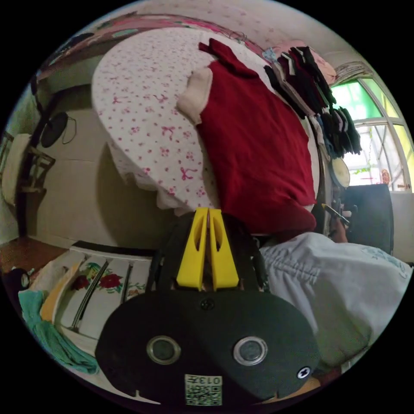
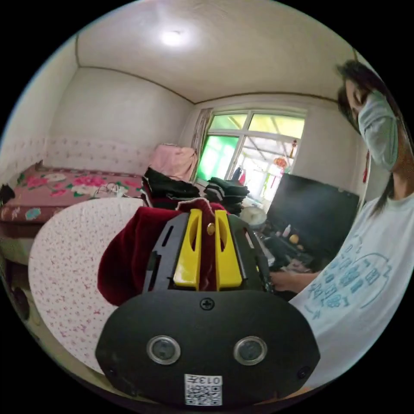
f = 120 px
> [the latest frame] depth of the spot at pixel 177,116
247.9 cm
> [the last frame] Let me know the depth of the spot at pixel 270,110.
142.3 cm
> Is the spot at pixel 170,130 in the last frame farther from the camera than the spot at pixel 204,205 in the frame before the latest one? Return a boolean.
True
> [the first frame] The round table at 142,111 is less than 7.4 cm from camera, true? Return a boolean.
False
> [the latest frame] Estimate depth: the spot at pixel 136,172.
249.1 cm
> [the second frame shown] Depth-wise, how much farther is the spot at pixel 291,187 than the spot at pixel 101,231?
56.7 cm
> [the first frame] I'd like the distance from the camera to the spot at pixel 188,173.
22.1 cm
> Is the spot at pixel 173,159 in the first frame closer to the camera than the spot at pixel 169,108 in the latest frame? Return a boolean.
True
